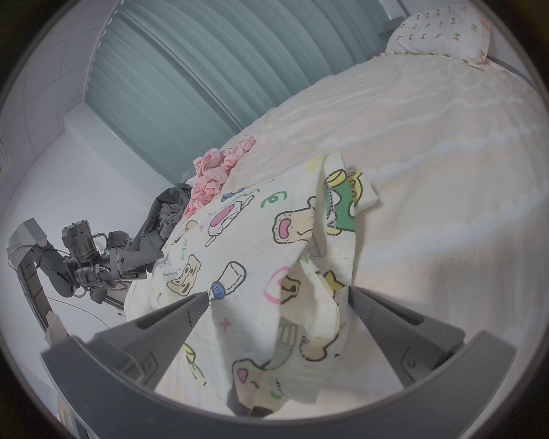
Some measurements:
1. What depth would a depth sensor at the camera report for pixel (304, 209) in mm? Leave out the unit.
95
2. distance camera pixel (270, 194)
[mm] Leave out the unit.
117
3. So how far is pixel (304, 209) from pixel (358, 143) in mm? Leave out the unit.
128
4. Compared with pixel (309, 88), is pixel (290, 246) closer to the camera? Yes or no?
yes
